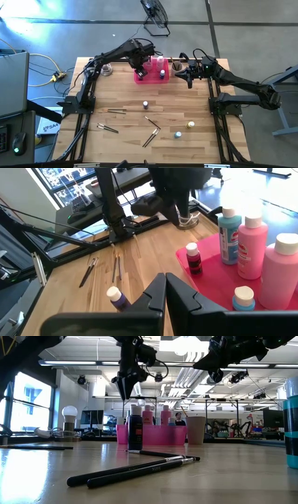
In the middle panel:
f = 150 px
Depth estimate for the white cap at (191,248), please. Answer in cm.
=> ~36.1cm.
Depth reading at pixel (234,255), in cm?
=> ~38.4cm.
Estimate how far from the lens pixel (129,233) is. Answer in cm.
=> ~69.2cm.
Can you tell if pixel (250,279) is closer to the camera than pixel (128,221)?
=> Yes.
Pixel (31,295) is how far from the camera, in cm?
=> ~62.2cm.
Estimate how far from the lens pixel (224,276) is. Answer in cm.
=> ~39.1cm.
